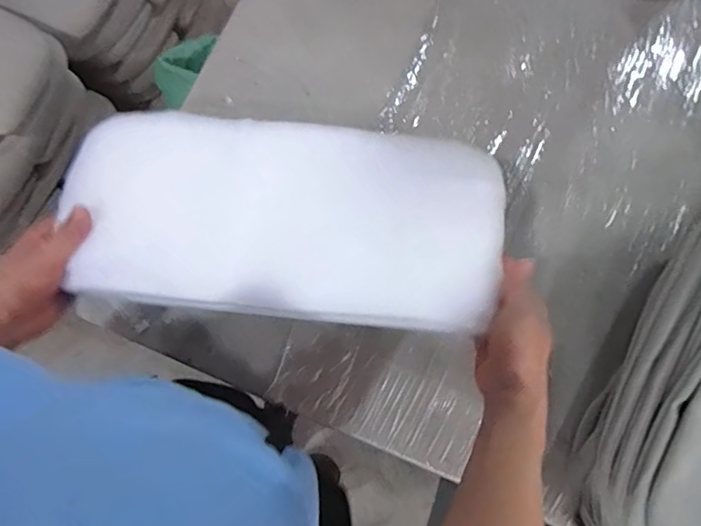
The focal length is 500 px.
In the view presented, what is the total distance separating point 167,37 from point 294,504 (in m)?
1.228

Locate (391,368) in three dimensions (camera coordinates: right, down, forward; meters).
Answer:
(0.052, 0.135, 0.635)

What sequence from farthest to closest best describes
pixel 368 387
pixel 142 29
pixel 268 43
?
1. pixel 142 29
2. pixel 268 43
3. pixel 368 387

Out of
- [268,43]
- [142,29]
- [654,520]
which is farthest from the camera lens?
[142,29]

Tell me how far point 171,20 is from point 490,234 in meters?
1.104

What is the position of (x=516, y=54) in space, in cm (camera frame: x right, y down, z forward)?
(24.0, -30.2, 71.9)

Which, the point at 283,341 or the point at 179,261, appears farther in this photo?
the point at 283,341

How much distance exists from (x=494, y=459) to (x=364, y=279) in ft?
0.693

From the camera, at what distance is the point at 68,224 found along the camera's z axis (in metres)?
0.491

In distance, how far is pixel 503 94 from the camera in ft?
2.333

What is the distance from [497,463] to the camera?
424 mm

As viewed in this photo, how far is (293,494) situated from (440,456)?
0.272 metres

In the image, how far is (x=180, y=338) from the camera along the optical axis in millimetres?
648

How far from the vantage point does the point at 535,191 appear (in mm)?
674

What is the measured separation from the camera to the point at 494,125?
2.303ft

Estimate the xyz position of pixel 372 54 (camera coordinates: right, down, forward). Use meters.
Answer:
(0.032, -0.304, 0.723)

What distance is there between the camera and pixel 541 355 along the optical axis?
0.448 meters

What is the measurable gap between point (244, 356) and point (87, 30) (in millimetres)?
837

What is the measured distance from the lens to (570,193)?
2.219ft

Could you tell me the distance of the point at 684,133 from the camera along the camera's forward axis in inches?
27.18

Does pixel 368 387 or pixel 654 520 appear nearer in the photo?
pixel 654 520

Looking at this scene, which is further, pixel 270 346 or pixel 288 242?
pixel 270 346

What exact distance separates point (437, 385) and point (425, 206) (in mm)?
240
